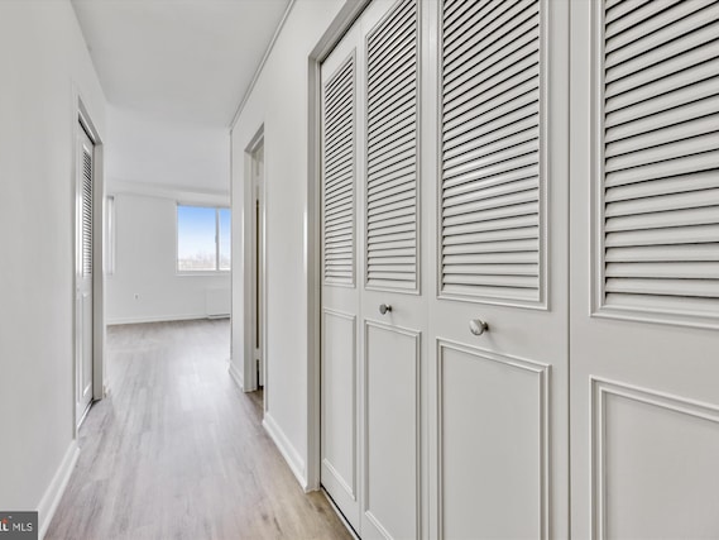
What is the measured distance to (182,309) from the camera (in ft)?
26.4

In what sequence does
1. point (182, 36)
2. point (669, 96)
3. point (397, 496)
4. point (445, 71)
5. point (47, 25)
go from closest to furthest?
point (669, 96) → point (445, 71) → point (397, 496) → point (47, 25) → point (182, 36)

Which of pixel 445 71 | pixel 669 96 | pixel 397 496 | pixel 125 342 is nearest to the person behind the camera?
pixel 669 96

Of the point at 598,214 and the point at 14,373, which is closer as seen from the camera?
the point at 598,214

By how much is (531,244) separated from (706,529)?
0.53 metres

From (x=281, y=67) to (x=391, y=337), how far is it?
1.87 meters

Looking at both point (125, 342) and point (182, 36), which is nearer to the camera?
point (182, 36)

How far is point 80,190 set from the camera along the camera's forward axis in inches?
105

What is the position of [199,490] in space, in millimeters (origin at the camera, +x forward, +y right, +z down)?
(1929, -786, 1075)

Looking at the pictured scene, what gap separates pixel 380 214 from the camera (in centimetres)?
143

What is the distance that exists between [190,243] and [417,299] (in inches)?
312

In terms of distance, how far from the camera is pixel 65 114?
6.96 feet

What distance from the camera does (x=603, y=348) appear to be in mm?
717

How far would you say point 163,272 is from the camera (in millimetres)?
7834

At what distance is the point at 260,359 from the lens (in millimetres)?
3570

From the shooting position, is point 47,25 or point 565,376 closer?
point 565,376

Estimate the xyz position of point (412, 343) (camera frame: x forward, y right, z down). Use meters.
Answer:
(1.27, 0.17, 0.23)

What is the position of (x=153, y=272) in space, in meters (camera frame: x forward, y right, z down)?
(7.73, -4.05, 0.05)

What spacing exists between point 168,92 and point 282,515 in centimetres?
331

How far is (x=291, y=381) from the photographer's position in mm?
2216

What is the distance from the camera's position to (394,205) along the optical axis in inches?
53.1

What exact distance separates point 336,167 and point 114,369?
3768 mm

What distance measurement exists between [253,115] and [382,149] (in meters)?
2.11
